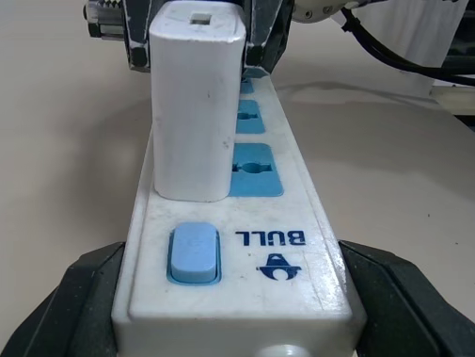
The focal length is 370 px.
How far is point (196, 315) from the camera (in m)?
0.08
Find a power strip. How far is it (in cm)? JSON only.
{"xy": [269, 283], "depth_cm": 8.6}
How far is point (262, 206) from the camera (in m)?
0.11
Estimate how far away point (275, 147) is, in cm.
13.6
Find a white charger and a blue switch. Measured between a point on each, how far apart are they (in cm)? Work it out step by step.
White charger: at (192, 112), depth ≈ 9.2 cm
Blue switch: at (195, 254), depth ≈ 8.9 cm
Gap in the image plane ≈ 3.5 cm
Depth gap = 9.2 - 8.9 = 0.3 cm
Straight-line distance = sqrt(gap in the image plane^2 + depth gap^2) = sqrt(3.5^2 + 0.3^2) = 3.5 cm
